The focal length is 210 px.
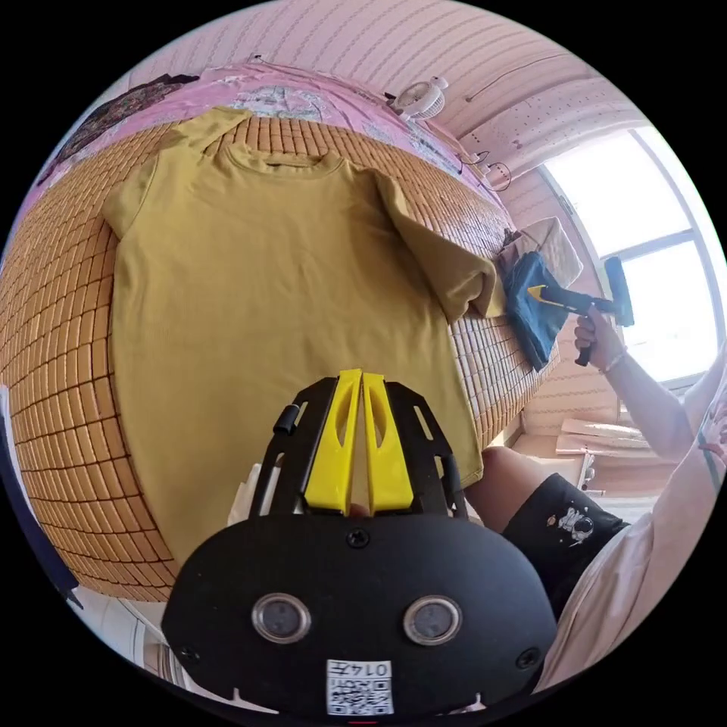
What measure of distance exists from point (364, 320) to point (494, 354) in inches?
14.01

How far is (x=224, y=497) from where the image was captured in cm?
16.7

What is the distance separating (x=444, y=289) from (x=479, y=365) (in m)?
0.184

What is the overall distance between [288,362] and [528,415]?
7.185 ft

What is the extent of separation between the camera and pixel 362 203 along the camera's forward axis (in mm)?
308

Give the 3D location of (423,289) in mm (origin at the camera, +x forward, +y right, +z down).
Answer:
(338, 94, -136)

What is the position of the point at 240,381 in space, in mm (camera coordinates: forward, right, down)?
(191, -127, 11)

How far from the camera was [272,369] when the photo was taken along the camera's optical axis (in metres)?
0.209

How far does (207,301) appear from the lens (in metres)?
0.181

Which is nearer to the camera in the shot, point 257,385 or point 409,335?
point 257,385

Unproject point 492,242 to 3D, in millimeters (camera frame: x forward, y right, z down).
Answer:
(605, 448, -457)

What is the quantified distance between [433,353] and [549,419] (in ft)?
6.265

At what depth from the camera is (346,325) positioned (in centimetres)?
25.9

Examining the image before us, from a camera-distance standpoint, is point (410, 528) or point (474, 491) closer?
point (410, 528)

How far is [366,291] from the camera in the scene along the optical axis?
0.283 meters

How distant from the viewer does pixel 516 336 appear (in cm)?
54.4

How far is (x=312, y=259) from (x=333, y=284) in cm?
4.4

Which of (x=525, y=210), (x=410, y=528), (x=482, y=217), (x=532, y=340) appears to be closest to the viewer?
(x=410, y=528)

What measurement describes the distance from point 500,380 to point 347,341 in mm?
403

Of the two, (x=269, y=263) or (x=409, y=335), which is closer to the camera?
(x=269, y=263)

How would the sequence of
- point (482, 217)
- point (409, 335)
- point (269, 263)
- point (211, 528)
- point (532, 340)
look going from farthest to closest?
point (482, 217) > point (532, 340) > point (409, 335) > point (269, 263) > point (211, 528)

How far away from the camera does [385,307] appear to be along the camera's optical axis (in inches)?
11.55

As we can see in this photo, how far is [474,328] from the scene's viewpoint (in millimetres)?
420
